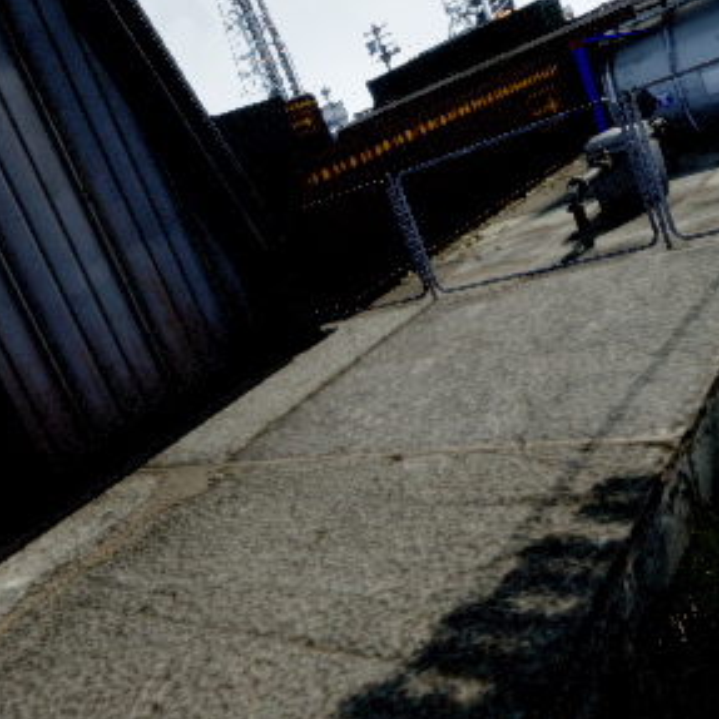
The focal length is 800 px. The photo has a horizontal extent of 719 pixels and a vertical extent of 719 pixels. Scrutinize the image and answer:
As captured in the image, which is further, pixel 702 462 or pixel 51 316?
pixel 51 316

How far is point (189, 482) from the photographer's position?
7.75m

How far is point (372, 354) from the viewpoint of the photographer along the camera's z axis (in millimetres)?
9595

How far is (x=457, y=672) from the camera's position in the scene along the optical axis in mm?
3753

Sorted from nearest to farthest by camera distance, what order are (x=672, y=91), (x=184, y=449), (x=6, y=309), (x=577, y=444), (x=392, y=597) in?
(x=392, y=597)
(x=577, y=444)
(x=6, y=309)
(x=184, y=449)
(x=672, y=91)

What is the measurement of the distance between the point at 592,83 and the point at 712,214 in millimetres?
7241

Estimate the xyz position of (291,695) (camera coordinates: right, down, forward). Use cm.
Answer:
(-34, 167, 405)

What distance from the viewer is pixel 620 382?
6108 mm

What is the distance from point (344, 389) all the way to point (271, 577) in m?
3.58

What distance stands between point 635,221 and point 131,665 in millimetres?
10845

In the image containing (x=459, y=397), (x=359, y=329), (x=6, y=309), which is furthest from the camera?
(x=359, y=329)

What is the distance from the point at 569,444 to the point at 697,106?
14.0 meters

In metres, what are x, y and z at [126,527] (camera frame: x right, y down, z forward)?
(-2.12, 1.51, 7.23)

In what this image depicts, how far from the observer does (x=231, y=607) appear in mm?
5117

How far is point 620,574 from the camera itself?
4.13 m

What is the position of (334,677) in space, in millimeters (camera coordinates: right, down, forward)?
(-131, 1585, 4057)

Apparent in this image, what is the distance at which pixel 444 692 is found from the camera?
12.0 ft

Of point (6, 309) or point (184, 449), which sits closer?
point (6, 309)

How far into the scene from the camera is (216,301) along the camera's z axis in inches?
412

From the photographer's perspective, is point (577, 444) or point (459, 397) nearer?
point (577, 444)

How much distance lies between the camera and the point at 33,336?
8495 mm

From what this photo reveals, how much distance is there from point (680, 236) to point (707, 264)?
8.72 ft

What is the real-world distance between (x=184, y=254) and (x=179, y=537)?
15.2 feet
